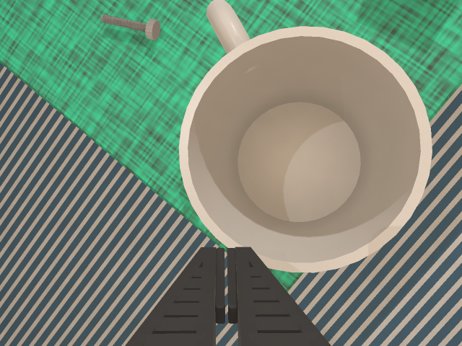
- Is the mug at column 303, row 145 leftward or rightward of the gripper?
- Right
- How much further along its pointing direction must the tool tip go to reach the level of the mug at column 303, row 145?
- 11.5 cm
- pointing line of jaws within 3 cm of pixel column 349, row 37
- No
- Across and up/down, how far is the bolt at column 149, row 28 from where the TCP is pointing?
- Left 4.5 cm, then up 4.4 cm
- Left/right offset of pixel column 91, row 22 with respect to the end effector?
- Left 8.7 cm
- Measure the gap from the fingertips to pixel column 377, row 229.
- 4.8 cm
